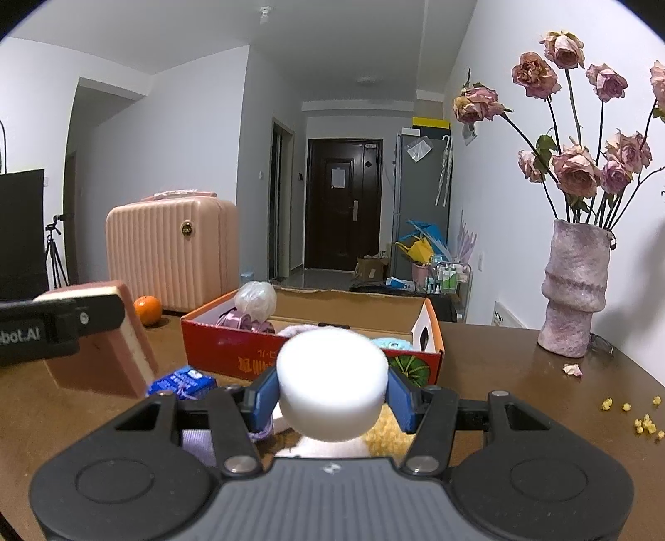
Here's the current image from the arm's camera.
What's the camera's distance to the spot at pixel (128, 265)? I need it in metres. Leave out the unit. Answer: 0.56
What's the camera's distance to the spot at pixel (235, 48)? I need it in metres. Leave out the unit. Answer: 2.21
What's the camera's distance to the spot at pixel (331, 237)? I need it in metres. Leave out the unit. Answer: 4.83
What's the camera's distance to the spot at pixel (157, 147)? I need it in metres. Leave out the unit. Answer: 2.61
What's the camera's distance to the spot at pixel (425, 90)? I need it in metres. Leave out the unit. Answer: 2.97
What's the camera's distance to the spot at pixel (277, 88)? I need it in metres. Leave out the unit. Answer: 3.03
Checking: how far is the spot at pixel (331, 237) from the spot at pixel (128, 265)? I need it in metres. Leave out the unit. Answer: 4.39
